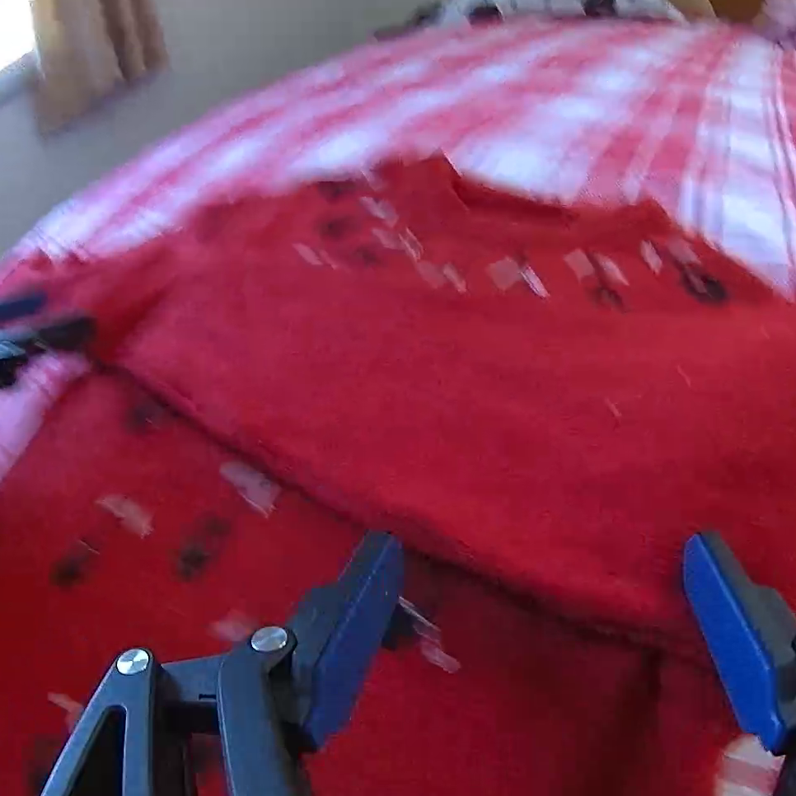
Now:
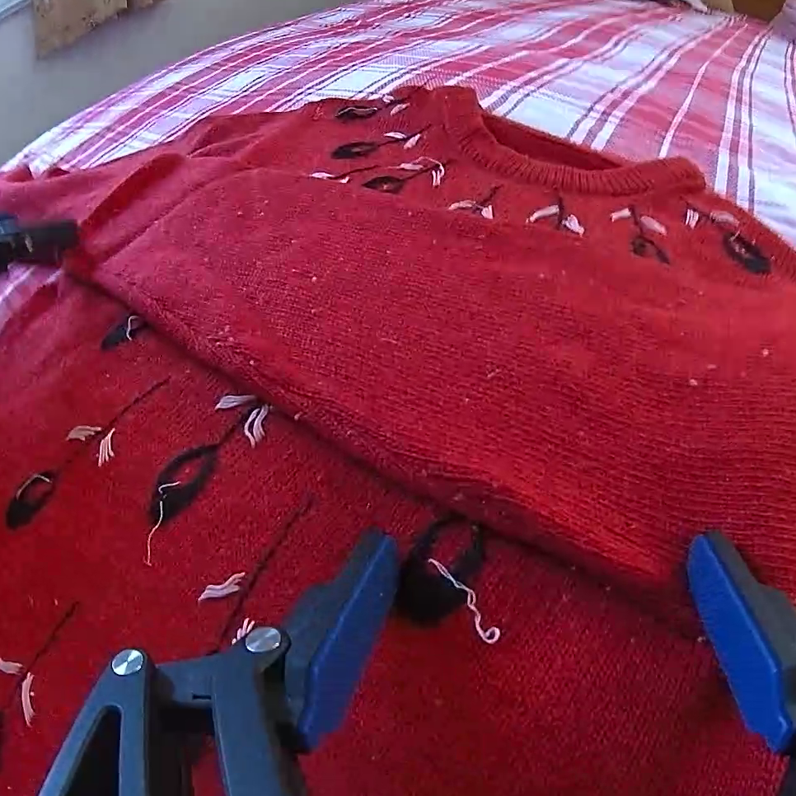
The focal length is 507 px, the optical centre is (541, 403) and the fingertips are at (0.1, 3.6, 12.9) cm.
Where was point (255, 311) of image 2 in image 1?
[255, 390]
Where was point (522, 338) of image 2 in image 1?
[482, 395]
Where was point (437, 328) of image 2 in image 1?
[409, 394]
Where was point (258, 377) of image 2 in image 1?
[260, 449]
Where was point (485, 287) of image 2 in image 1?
[451, 353]
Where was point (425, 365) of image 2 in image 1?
[399, 428]
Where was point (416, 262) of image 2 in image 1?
[392, 335]
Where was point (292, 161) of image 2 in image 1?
[281, 246]
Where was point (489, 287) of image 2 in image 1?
[455, 353]
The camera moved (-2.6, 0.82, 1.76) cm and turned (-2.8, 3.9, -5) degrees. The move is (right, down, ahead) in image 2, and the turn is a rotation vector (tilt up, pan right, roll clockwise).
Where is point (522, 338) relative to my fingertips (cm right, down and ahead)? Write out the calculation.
In image 1: (482, 395)
Lens distortion: small
Without the rotation = (482, 395) rotated by (2.8, -3.9, 5) degrees = (449, 363)
Disparity in x = 449 - 522 = -73 px
Pixels from centre = 449 - 541 = -92 px
Depth = (focal length * move right - pixels from centre * move ahead) / disparity = (507 * (-2.6) - (-92) * 1.76) / (-73) = (-1318.2 - (-161.92)) / (-73) = -1156.28 / (-73) = 15.8 cm
Right of the camera = (x - centre x) * depth / focal length = (522 - 541) * 15.8 / 507 = -0.6 cm
Down from the camera = (y - centre y) * depth / focal length = (338 - 403) * 15.8 / 507 = -2.0 cm
From the fingertips = (right, down, depth) - fingertips = (-0.6, -2.0, 15.8) - (0.1, 3.6, 12.9) = (-0.7, -5.6, 2.9) cm
Between the fingers? no
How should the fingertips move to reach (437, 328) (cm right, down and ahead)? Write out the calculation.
In image 1: (409, 394)
Lens distortion: small
Without the rotation = (409, 394) rotated by (2.8, -3.9, 5) degrees = (373, 355)
Disparity in x = 373 - 437 = -64 px
Pixels from centre = 373 - 541 = -168 px
Depth = (focal length * move right - pixels from centre * move ahead) / disparity = (507 * (-2.6) - (-168) * 1.76) / (-64) = (-1318.2 - (-295.68)) / (-64) = -1022.52 / (-64) = 16.0 cm
Right of the camera = (x - centre x) * depth / focal length = (437 - 541) * 16.0 / 507 = -3.3 cm
Down from the camera = (y - centre y) * depth / focal length = (328 - 403) * 16.0 / 507 = -2.4 cm
From the fingertips = (right, down, depth) - fingertips = (-3.3, -2.4, 16.0) - (0.1, 3.6, 12.9) = (-3.4, -6.0, 3.1) cm
Between the fingers? no
